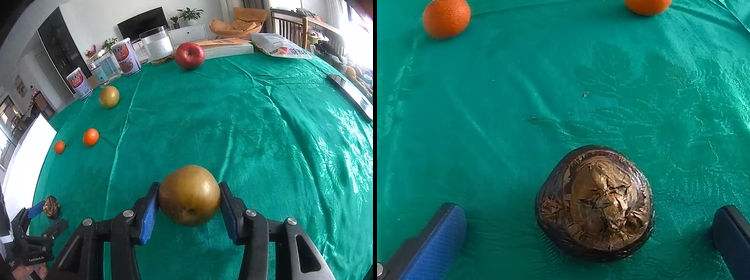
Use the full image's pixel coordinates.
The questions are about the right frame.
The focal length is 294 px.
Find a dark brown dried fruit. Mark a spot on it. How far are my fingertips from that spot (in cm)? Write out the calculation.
Where the fingertips would meet: pixel (588, 200), depth ≈ 13.1 cm
Dark brown dried fruit: pixel (594, 201), depth ≈ 9.1 cm
Ahead = object depth - fingertip depth = 9.1 - 13.1 = -4.0 cm
Right of the fingertips ≈ 0.2 cm
Down from the fingertips ≈ -1.0 cm
Distance = √(ahead² + right² + down²) = √((-4.0)² + 0.2² + (-1.0)²) = 4.1 cm
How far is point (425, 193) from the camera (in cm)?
11.7
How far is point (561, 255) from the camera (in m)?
0.105
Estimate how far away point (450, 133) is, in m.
0.137
